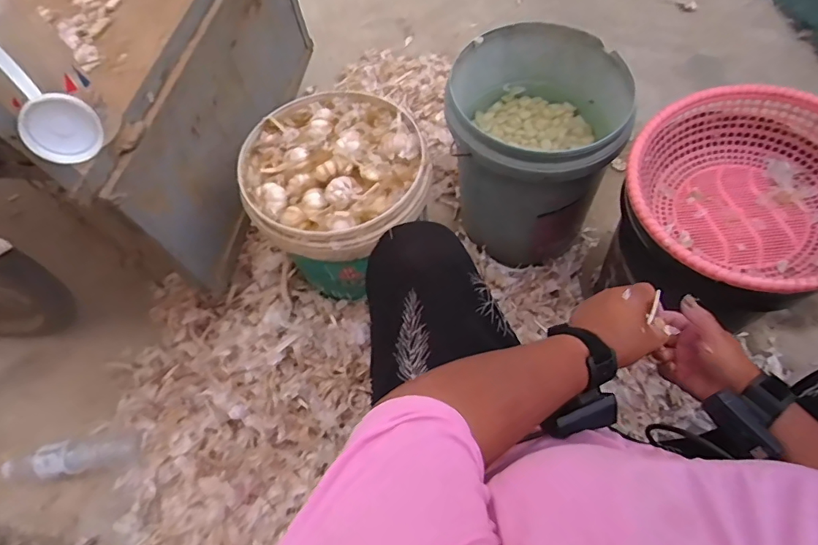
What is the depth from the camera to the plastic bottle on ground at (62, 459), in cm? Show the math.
Edge pixels: (0, 469), (141, 442)
True span across the line of sight ≈ 24.2 cm
Apparent span = sqrt((141 - 0)^2 + (469 - 442)^2) = 144 px
Focal length ≈ 510 px
Distance from the camera = focal length * true span / apparent span = 510 * 24.2 / 144 = 85.7 cm
